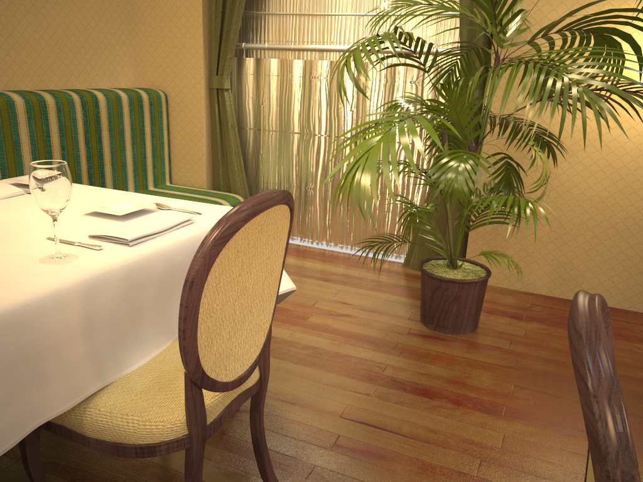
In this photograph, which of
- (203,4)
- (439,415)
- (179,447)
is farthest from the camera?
(203,4)

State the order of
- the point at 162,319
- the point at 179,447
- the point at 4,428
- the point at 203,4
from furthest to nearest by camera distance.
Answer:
the point at 203,4, the point at 162,319, the point at 179,447, the point at 4,428

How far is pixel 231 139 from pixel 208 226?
2321 millimetres

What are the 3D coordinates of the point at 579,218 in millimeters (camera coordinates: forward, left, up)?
(3052, -1416, 122)

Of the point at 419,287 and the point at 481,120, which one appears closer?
the point at 481,120

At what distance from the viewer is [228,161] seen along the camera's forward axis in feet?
12.8

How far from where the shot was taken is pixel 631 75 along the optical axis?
2785 millimetres

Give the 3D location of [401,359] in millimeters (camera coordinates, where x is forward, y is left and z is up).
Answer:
(2441, -351, -522)

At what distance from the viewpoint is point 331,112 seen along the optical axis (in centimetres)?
368

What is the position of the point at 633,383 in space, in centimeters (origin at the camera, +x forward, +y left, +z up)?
(233, -131, -60)

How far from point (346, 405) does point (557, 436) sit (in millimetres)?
753

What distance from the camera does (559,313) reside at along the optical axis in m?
2.99

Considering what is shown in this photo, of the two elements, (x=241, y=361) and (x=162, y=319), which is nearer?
(x=241, y=361)

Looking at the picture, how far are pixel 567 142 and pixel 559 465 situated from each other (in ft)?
5.89

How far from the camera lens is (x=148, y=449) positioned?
3.97 feet

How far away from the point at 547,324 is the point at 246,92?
246cm

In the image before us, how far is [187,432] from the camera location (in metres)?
1.24

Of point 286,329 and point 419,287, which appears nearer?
point 286,329

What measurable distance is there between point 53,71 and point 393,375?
2589 mm

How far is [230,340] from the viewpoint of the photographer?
4.16ft

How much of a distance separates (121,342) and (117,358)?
0.04 metres

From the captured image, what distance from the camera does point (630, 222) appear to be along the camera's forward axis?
2.96m

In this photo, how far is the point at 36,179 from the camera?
47.7 inches
